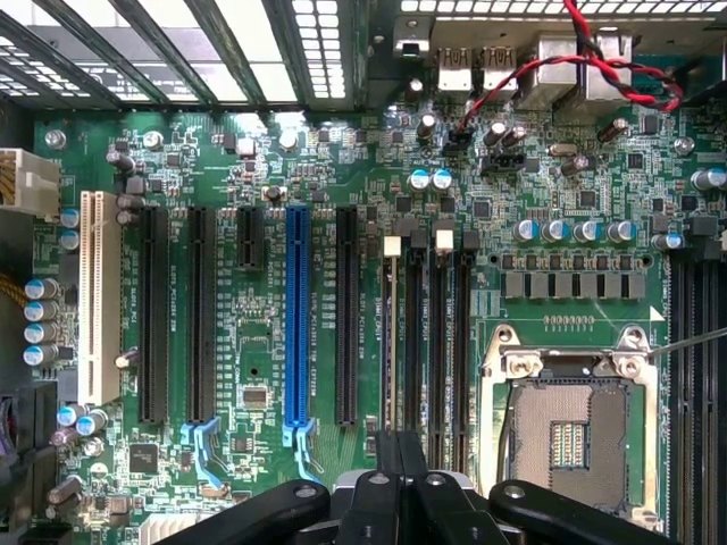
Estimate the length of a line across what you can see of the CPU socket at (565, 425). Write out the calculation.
Actual size: about 7.7 cm
Edge pixels: (480, 425), (657, 427)
Apparent size = sqrt((657 - 480)^2 + (427 - 425)^2) = 177 px
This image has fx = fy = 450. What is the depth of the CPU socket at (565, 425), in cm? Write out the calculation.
Depth = focal length * actual size / apparent size = 450 * 7.7 / 177 = 19.6 cm
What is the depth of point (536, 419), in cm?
19.0
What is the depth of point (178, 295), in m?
0.19
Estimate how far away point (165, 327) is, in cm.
19.0
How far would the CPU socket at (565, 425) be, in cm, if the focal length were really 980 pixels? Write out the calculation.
Depth = focal length * actual size / apparent size = 980 * 7.7 / 177 = 42.6 cm
